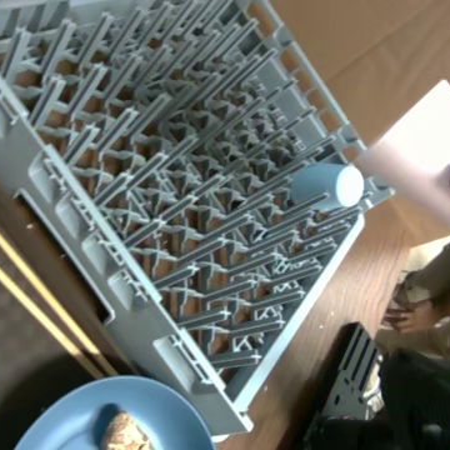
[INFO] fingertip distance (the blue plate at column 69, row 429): 30.4 centimetres.
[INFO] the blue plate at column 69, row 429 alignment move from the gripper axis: Left 10.3 centimetres; down 23.6 centimetres.
